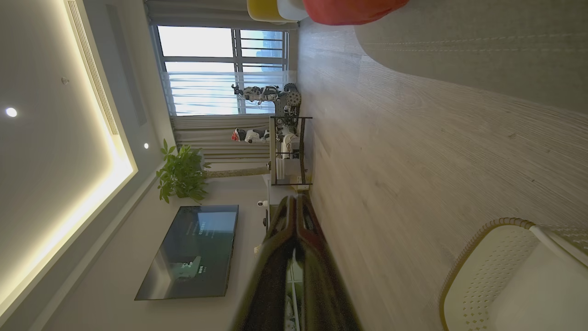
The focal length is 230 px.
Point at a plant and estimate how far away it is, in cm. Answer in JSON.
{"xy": [182, 174], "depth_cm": 345.2}
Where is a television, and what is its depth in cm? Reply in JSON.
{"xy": [189, 270], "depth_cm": 226.9}
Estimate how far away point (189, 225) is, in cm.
280.4
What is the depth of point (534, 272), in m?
0.358
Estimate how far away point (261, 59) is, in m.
3.656
